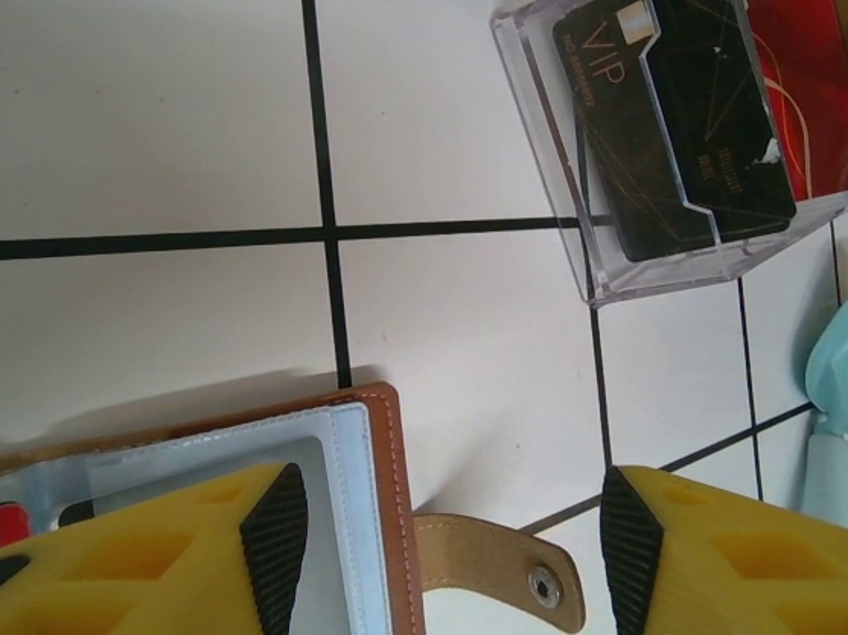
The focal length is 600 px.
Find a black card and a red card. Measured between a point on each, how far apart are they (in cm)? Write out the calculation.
Black card: at (723, 151), depth ≈ 17.9 cm
Red card: at (807, 70), depth ≈ 18.5 cm
Offset in the image plane ≈ 3.9 cm
Depth offset = 18.5 - 17.9 = 0.6 cm
Straight-line distance = √(offset in the image plane² + depth offset²) = √(3.9² + 0.6²) = 3.9 cm
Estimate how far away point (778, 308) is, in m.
0.295
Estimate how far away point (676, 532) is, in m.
0.069
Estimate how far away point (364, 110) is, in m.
0.170
